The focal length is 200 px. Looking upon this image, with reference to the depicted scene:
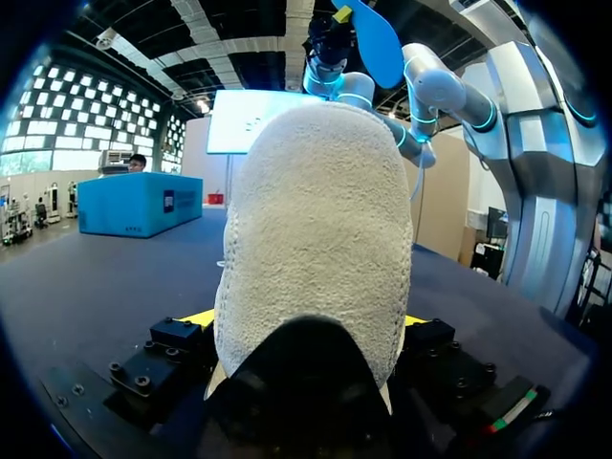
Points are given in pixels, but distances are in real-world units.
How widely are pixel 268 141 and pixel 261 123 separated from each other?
71.50 inches

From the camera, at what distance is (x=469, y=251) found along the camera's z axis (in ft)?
7.007

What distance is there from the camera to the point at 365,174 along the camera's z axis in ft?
0.200

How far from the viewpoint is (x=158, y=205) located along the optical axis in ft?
1.214

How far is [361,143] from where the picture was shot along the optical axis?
0.204ft

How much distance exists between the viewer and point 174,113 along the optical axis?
457.0 cm

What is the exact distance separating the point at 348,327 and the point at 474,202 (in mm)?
3289

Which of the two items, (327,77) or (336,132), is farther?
(327,77)

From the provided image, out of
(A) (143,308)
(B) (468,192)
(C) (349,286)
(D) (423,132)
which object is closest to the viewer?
(C) (349,286)

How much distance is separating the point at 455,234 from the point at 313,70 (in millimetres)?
2895

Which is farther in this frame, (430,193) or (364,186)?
(430,193)

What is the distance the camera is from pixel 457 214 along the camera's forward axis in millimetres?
2235

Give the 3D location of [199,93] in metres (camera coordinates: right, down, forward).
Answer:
(-3.082, -4.144, 4.271)

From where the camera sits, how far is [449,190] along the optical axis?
216.1 cm

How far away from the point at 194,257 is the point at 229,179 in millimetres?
1823

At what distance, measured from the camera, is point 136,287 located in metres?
0.156

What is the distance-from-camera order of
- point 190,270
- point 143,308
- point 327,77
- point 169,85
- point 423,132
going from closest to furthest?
point 143,308 → point 190,270 → point 327,77 → point 423,132 → point 169,85

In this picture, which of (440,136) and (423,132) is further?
(440,136)

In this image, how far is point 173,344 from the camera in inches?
2.21

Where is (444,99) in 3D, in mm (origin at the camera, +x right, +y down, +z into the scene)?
(333, -320, 313)

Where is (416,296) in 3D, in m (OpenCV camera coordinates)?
(0.127, 0.071, 0.197)

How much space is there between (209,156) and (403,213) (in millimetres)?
2463

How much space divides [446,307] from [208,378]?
0.727 feet
